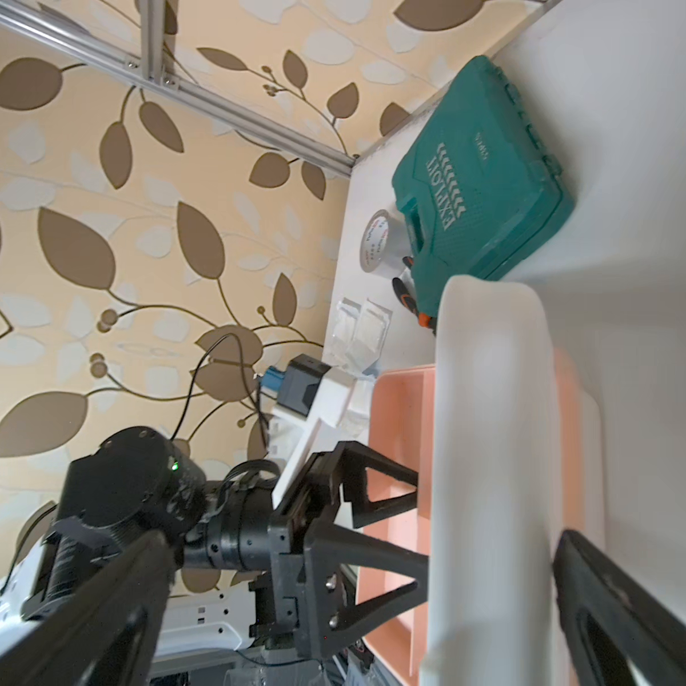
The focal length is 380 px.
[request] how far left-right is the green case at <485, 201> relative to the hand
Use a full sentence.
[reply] The side offset from the fingertips to the green case at <485, 201> works out to 0.130m right.
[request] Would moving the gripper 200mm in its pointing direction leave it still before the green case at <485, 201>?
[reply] yes
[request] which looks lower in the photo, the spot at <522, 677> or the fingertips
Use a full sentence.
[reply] In the photo, the spot at <522, 677> appears lower than the fingertips.
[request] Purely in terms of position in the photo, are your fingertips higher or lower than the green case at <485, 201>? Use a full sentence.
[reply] In the photo, the fingertips appear lower than the green case at <485, 201>.
